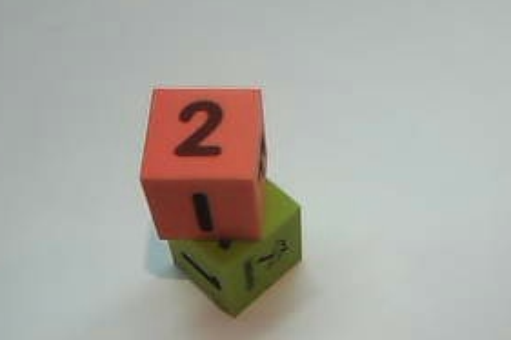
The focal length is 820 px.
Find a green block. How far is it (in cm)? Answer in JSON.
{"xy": [231, 273], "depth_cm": 40.2}
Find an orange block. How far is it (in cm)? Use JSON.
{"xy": [202, 170], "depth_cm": 36.0}
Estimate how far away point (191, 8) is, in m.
0.550
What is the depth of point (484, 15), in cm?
53.4
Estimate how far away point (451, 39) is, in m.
0.526
